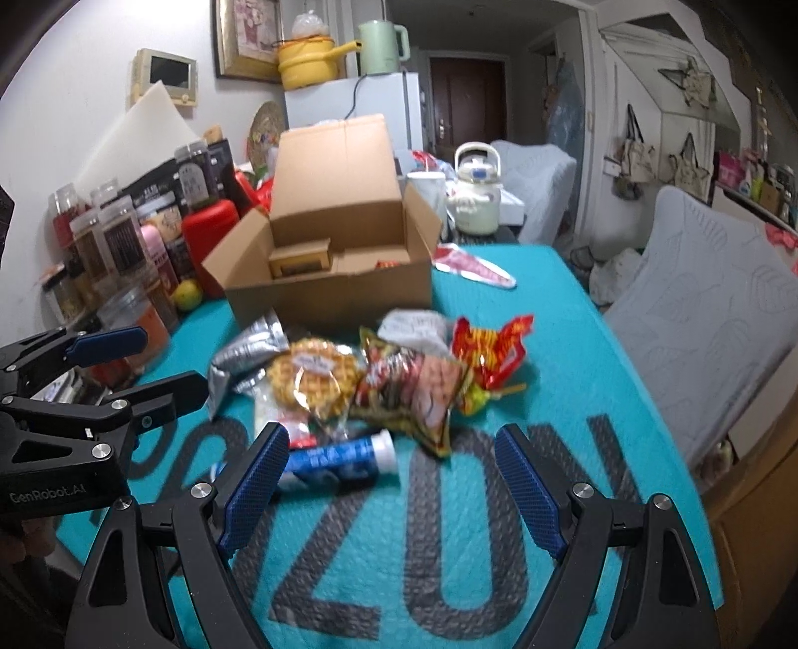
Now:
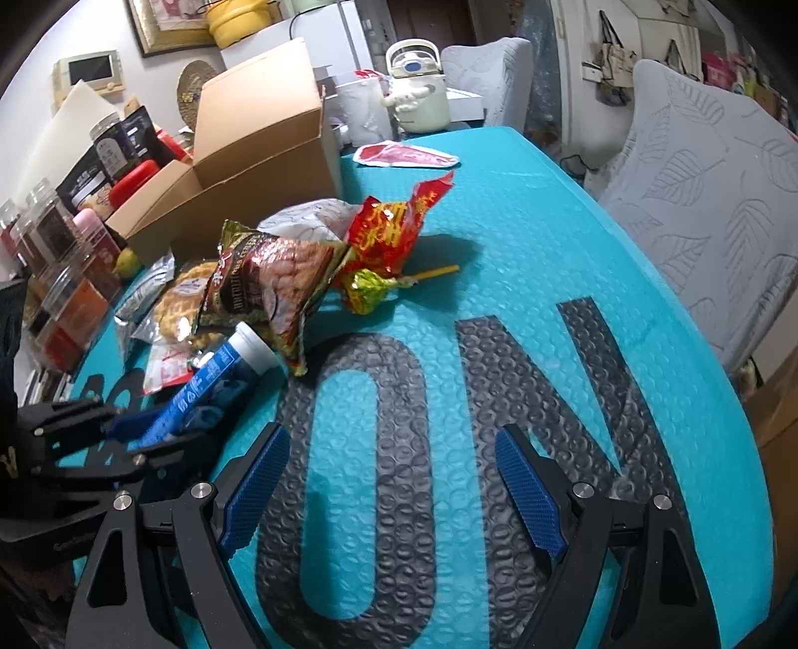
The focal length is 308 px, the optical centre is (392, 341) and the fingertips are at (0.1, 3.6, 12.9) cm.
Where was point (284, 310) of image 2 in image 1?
[436, 410]
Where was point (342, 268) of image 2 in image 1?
[469, 384]
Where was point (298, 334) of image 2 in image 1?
[444, 427]
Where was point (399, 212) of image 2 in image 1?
[492, 341]
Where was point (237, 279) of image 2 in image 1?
[394, 384]
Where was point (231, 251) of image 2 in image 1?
[383, 359]
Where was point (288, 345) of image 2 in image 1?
[437, 434]
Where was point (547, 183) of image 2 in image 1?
[583, 316]
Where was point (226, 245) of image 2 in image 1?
[371, 350]
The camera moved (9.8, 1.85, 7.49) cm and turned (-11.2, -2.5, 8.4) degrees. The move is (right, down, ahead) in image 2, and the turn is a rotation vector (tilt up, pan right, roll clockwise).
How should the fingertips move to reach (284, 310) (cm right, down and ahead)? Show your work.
Match in image 1: (436, 410)
Lens distortion: small
Corrected for the turn = (436, 410) rotated by (11.2, 2.5, -8.4) degrees = (454, 341)
Shift in x = 454 - 284 = 170 px
Pixels from centre = 454 - 392 = 62 px
Depth = (focal length * move right - pixels from centre * move ahead) / shift = (308 * 9.8 - 62 * 7.49) / 170 = (3018.4 - 464.38) / 170 = 2554.02 / 170 = 15.0 cm
Right of the camera ≈ -5.6 cm
Down from the camera ≈ -1.6 cm
Offset = (right, down, depth) - fingertips = (-5.6, -1.6, 15.0) - (0.1, 3.6, 12.9) = (-5.7, -5.2, 2.1) cm
If I closed now, would that point be between the fingertips? no
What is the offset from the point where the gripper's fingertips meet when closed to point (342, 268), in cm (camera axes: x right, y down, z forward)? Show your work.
Match in image 1: (469, 384)
Lens distortion: small
Corrected for the turn = (469, 384) rotated by (11.2, 2.5, -8.4) degrees = (484, 311)
Shift in x = 484 - 342 = 142 px
Pixels from centre = 484 - 392 = 92 px
Depth = (focal length * move right - pixels from centre * move ahead) / shift = (308 * 9.8 - 92 * 7.49) / 142 = (3018.4 - 689.08) / 142 = 2329.32 / 142 = 16.4 cm
Right of the camera = (x - centre x) * depth / focal length = (342 - 392) * 16.4 / 308 = -2.7 cm
Down from the camera = (y - centre y) * depth / focal length = (268 - 341) * 16.4 / 308 = -3.9 cm
Offset = (right, down, depth) - fingertips = (-2.7, -3.9, 16.4) - (0.1, 3.6, 12.9) = (-2.8, -7.5, 3.5) cm
If I closed now, would that point be between the fingertips? no
